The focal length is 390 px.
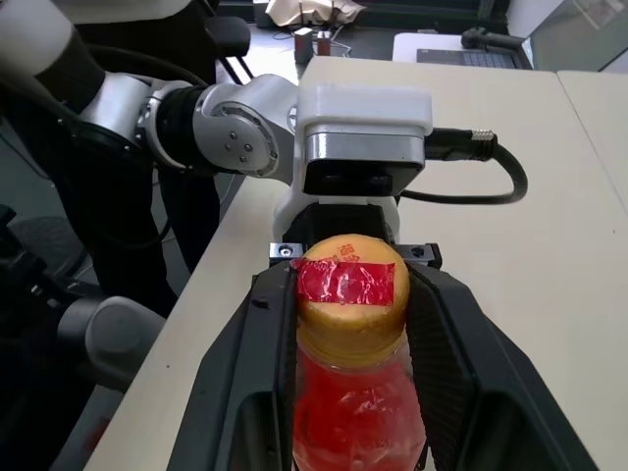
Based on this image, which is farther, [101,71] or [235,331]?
[101,71]

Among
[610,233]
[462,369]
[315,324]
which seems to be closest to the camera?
[462,369]

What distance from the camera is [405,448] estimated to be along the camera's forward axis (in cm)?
12.0

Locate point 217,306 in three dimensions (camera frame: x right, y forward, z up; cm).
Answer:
(-7.5, 32.1, -5.9)

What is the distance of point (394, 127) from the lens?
12.1 cm

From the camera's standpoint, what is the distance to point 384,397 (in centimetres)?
11.4

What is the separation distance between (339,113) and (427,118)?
0.028 m

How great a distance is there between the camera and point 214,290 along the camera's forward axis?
332 millimetres

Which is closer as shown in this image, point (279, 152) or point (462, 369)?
point (462, 369)

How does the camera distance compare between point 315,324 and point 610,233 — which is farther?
point 610,233

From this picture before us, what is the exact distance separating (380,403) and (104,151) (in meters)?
0.252

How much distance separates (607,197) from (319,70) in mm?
416

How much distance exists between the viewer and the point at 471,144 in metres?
0.145

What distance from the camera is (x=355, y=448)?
11.7 centimetres

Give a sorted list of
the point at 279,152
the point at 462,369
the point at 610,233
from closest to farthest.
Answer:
the point at 462,369 → the point at 279,152 → the point at 610,233

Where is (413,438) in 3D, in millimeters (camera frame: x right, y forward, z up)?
(33, 120, -63)

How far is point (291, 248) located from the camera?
14.8 cm

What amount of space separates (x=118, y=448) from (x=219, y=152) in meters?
0.198

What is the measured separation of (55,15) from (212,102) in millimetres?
115

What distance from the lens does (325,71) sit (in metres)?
0.593

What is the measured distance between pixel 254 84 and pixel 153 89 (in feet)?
0.311

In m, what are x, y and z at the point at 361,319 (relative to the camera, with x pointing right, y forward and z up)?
(0.012, 0.086, -0.019)

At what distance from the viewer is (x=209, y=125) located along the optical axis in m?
0.233
